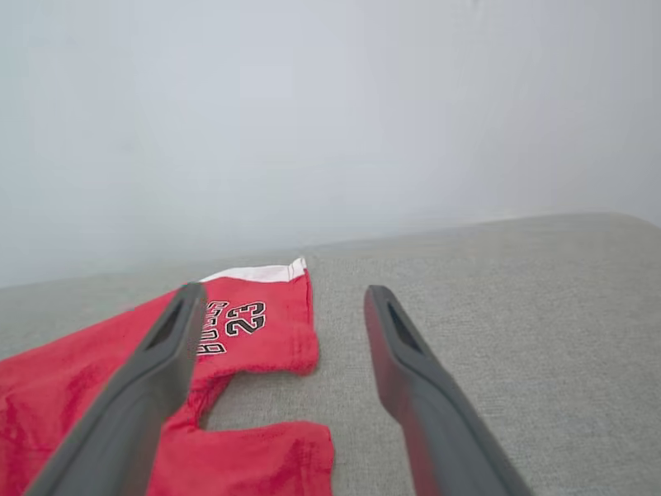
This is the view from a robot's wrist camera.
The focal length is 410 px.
- Check the photo: how much farther is pixel [225, 224] than pixel [442, 247]? Report lengths in meters. Answer in a sentence.
- Pixel [225, 224] is more remote from the camera than pixel [442, 247] by 0.260 m.
- Check the photo: how much farther is pixel [540, 219] than pixel [655, 364]? Report lengths in meters. Answer in a sentence.
- Pixel [540, 219] is more remote from the camera than pixel [655, 364] by 0.191 m.
- Check the photo: how much farther is pixel [262, 104] than pixel [145, 375]? Report lengths in meters. Answer in a sentence.
- Pixel [262, 104] is more remote from the camera than pixel [145, 375] by 0.485 m.
- Distance of pixel [152, 406] from the lens? Report lengths in meters. Answer in a sentence.
- The range from the camera to pixel [152, 406] is 0.074 m.
